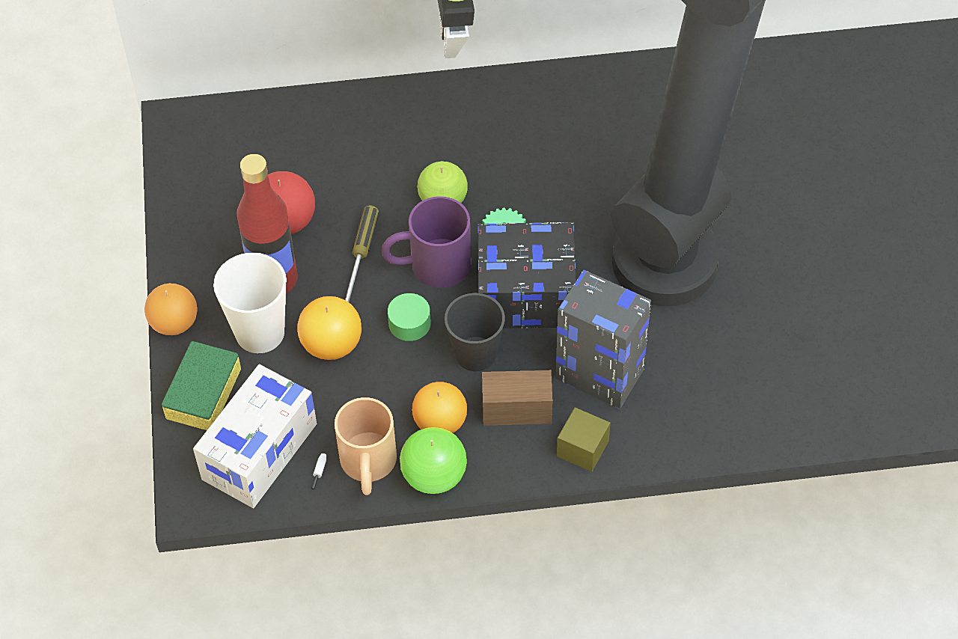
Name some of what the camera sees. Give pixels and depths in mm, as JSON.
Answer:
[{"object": "cup", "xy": [474, 330], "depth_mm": 2385}, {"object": "plug", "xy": [319, 468], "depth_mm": 2291}]

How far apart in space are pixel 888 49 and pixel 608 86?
383 millimetres

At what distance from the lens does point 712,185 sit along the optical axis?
2.324 meters

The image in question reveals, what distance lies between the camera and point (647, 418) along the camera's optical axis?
2.333 m

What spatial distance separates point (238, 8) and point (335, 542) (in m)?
1.005

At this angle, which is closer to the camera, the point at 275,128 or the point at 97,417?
the point at 275,128

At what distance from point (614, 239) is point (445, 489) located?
407mm

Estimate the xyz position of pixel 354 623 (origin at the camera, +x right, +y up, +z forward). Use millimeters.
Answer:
(-198, -483, 3102)

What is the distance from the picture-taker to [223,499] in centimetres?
228.2

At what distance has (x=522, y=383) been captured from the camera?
2.300 metres

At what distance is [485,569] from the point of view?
124.04 inches

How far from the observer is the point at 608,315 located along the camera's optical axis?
2.229m

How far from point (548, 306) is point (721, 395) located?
0.233 metres

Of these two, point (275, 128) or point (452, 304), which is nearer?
point (452, 304)

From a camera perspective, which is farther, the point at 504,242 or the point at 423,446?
the point at 504,242

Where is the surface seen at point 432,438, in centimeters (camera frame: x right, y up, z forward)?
(-5.3, -13.6, 224.2)

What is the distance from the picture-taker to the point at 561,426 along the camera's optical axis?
91.67 inches

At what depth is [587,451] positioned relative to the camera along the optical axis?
2259mm
